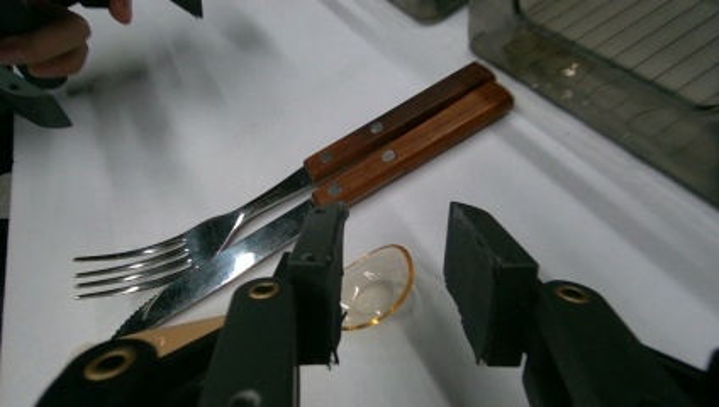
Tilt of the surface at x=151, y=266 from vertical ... 84°
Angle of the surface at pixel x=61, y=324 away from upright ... 90°
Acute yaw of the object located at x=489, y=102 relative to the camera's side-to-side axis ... 29°
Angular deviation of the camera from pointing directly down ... 36°
